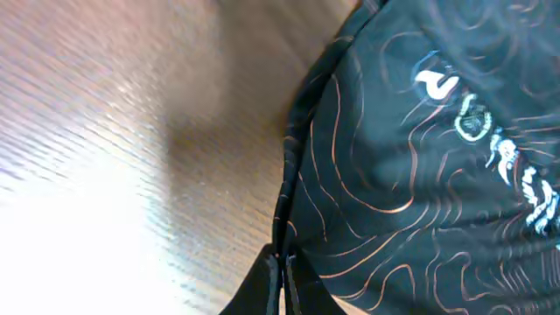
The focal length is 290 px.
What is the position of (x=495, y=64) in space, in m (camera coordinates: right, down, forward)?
(0.155, -0.068, 0.203)

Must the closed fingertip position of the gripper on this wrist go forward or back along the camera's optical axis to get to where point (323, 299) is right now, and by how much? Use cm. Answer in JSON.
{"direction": "back", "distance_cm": 3.6}

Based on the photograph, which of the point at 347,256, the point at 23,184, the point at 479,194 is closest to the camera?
the point at 23,184

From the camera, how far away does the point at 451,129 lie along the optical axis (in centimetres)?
19.8

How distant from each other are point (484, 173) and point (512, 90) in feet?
0.21

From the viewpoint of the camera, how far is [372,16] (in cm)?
18.1

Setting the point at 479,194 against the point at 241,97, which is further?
the point at 479,194

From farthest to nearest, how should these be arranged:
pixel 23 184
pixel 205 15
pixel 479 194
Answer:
pixel 479 194, pixel 205 15, pixel 23 184

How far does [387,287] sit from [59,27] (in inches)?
8.69

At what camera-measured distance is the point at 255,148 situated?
16.4 cm

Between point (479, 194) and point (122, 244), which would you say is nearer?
point (122, 244)

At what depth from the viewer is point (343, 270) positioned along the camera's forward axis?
0.17 metres

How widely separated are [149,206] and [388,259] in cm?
14.5

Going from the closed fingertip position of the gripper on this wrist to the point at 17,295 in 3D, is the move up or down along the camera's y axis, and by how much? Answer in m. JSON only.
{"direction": "down", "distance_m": 0.028}

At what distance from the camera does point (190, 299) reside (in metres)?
0.16

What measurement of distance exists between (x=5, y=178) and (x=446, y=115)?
249 millimetres

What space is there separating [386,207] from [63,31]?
19.7 cm

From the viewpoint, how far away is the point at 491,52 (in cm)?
20.2

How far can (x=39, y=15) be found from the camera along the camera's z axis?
0.402ft

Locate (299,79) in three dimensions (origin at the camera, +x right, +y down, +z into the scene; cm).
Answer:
(1.0, -4.7, 17.1)

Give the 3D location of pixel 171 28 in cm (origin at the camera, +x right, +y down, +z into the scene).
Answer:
(-5.6, -6.5, 14.3)

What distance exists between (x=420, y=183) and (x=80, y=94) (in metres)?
0.20

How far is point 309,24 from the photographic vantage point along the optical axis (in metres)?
0.17

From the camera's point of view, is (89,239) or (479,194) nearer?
(89,239)

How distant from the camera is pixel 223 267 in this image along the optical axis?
162 millimetres

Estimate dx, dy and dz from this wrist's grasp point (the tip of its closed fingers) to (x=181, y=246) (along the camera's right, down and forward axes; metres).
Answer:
(-0.053, 0.014, 0.057)

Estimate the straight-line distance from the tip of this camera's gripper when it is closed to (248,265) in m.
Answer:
0.08
